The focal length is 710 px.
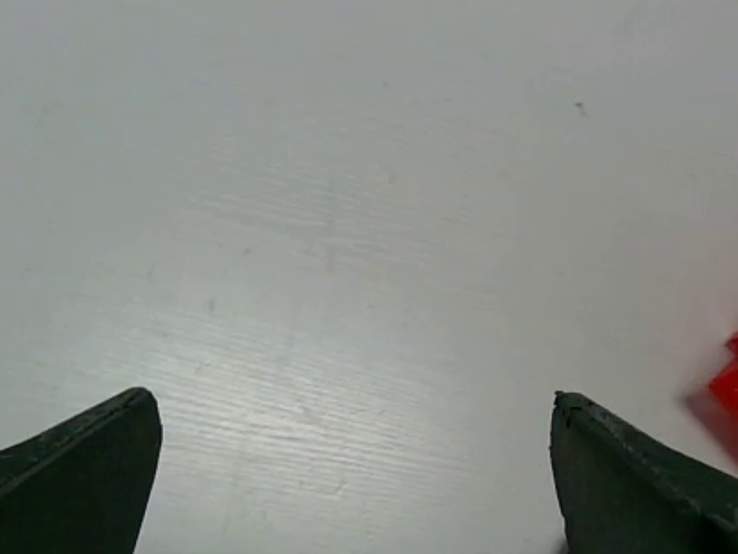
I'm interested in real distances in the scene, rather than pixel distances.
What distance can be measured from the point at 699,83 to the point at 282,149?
0.964 ft

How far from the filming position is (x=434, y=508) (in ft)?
1.084

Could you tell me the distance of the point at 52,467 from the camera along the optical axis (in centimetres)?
9.9

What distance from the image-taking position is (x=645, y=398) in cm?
38.3

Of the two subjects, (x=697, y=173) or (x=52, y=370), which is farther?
(x=697, y=173)

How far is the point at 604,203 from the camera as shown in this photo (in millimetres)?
421

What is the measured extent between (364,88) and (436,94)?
4.3cm

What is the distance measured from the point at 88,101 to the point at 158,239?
0.080m

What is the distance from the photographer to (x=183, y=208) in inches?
13.76

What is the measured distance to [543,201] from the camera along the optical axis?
16.10 inches

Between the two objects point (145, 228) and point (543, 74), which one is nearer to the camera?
point (145, 228)

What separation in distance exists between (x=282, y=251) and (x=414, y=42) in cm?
15.9

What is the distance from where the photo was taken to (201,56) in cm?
38.2

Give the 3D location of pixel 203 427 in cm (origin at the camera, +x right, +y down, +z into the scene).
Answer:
(-7.5, 6.8, 31.5)

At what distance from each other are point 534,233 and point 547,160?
50 mm

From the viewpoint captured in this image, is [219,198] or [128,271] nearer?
[128,271]

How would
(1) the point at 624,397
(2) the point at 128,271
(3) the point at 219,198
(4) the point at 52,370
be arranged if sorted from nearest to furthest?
(4) the point at 52,370 < (2) the point at 128,271 < (3) the point at 219,198 < (1) the point at 624,397

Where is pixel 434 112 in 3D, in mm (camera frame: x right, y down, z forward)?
(38, -94, 410)

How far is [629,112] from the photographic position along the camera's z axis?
451 mm

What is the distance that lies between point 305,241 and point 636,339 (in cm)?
19.4

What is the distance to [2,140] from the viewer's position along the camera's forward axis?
33.7 cm

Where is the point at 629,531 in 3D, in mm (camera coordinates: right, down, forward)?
(38, 37, 100)

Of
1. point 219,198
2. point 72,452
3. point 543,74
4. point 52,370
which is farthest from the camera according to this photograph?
point 543,74
